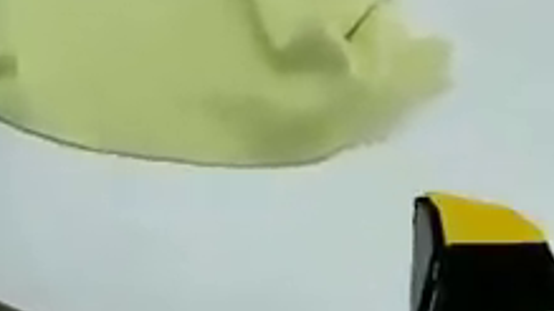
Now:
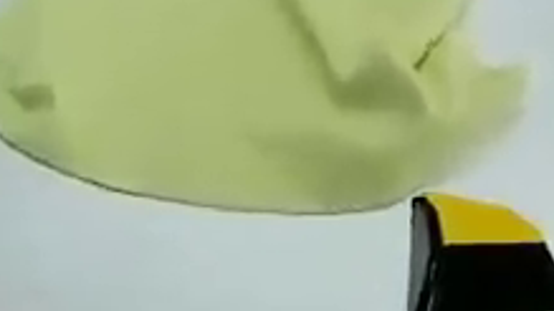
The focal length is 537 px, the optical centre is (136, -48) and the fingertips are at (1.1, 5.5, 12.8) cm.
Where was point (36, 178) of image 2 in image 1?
[3, 137]
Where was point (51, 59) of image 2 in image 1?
[17, 32]
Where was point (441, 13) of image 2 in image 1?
out of view
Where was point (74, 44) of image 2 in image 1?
[39, 18]
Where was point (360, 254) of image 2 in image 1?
[299, 206]
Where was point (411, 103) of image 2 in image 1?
[339, 68]
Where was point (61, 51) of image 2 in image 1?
[27, 25]
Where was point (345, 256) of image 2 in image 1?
[287, 209]
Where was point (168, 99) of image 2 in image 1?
[122, 66]
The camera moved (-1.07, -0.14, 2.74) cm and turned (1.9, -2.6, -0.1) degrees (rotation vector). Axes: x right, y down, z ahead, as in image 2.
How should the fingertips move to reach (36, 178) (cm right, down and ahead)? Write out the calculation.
In image 1: (3, 137)
Lens distortion: too large to triangulate
Depth ≈ 25.2 cm
Right of the camera ≈ -5.1 cm
Down from the camera ≈ 11.5 cm
Offset = (right, down, depth) − fingertips = (-5.1, 11.5, 25.2) − (1.1, 5.5, 12.8) = (-6.2, 6.0, 12.4) cm
Between the fingers? no
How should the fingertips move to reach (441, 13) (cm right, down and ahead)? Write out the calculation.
In image 1: out of view, so can't triangulate
Depth ≈ 23.9 cm
Right of the camera ≈ 15.4 cm
Down from the camera ≈ 3.1 cm
Offset = (right, down, depth) − fingertips = (15.4, 3.1, 23.9) − (1.1, 5.5, 12.8) = (14.3, -2.4, 11.1) cm
Between the fingers? no
